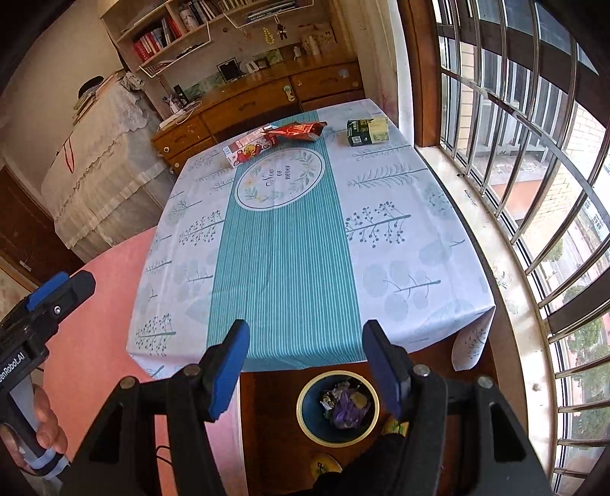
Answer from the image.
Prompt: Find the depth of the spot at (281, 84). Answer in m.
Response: 0.856 m

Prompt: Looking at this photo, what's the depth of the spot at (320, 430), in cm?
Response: 60.2 cm

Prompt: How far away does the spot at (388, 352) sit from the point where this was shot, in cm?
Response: 8.4 cm

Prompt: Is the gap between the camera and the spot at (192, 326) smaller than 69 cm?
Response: yes

